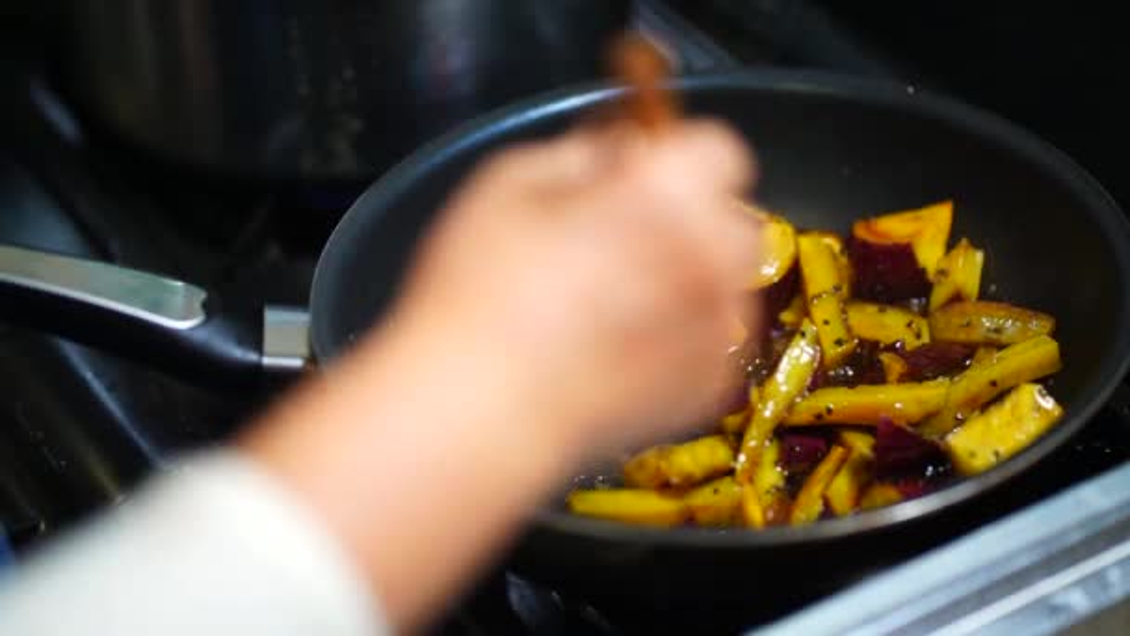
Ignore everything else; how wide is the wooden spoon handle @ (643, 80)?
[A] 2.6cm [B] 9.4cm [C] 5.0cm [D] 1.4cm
[D]
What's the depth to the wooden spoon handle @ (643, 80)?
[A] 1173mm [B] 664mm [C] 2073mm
[B]
